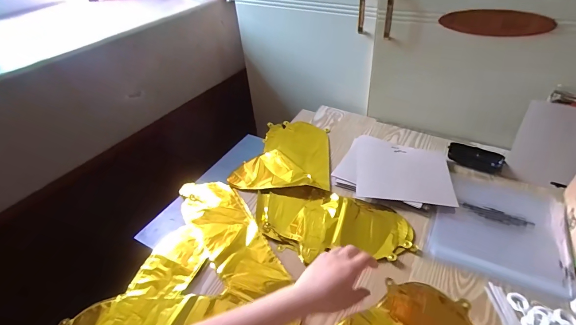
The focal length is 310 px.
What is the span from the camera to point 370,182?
670mm

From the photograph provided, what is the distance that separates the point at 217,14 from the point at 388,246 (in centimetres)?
96.2

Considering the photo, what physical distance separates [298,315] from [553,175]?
24.15 inches

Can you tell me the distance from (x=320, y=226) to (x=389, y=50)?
1.517 ft

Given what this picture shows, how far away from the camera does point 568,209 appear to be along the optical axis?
1.923ft

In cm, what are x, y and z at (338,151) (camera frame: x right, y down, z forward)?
(12.6, -2.8, 78.1)

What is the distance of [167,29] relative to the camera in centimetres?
93.0

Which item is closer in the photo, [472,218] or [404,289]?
[404,289]

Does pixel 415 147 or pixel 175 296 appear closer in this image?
pixel 175 296

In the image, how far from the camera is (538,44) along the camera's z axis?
0.607 metres

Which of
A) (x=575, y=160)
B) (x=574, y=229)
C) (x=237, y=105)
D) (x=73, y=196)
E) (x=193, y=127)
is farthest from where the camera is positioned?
(x=237, y=105)

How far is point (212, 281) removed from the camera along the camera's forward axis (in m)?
0.537

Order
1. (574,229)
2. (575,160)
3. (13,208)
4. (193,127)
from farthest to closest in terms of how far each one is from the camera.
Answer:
(193,127) > (13,208) > (575,160) > (574,229)

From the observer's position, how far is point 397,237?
576 mm

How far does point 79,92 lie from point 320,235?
0.677 metres

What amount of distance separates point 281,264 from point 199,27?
2.779 ft

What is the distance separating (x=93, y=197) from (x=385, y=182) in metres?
0.851

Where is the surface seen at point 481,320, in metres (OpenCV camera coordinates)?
(0.284, 0.231, 0.463)

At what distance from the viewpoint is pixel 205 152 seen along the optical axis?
1.347 meters

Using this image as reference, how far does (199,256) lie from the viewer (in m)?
0.566

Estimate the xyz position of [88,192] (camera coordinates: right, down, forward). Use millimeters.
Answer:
(-597, 91, 931)

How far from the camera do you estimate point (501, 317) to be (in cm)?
46.3

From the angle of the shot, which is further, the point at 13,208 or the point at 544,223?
the point at 13,208
